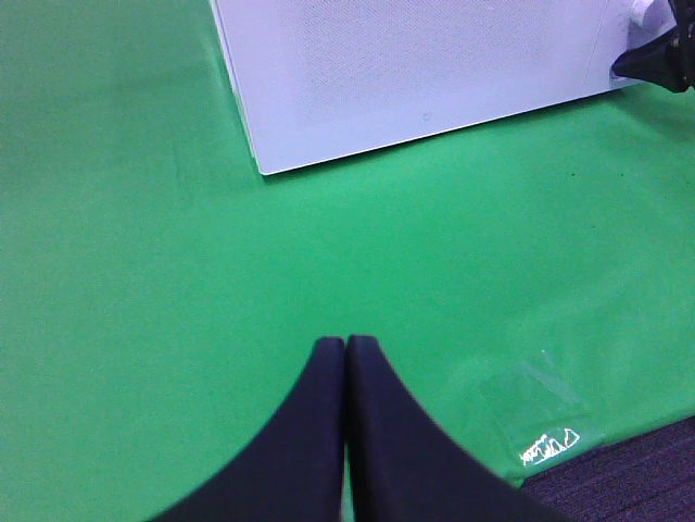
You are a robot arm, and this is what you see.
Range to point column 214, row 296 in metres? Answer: 0.440 meters
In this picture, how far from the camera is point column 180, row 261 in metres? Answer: 0.468 meters
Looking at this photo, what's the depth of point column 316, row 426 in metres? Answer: 0.081 meters
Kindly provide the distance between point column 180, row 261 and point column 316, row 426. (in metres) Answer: 0.412 meters
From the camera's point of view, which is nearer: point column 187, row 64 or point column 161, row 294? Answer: Point column 161, row 294
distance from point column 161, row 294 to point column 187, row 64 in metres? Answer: 0.357 meters
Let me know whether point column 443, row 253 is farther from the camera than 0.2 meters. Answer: Yes
